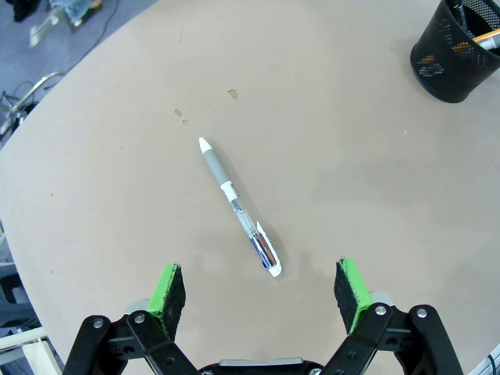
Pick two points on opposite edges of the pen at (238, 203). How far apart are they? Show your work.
Real size ≈ 13.9 cm
Endpoints: (202, 138), (278, 275)
Size in the image = √((278 - 202)² + (275 - 138)²) = 157 px
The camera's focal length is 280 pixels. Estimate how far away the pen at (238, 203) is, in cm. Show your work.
Depth = focal length · real size / size in the image = 280 · 13.9 / 157 = 24.8 cm
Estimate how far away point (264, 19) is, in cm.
26.8
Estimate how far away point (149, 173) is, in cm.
26.5
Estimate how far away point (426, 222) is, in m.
0.22
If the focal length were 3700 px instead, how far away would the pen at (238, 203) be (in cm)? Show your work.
Depth = focal length · real size / size in the image = 3700 · 13.9 / 157 = 327.6 cm
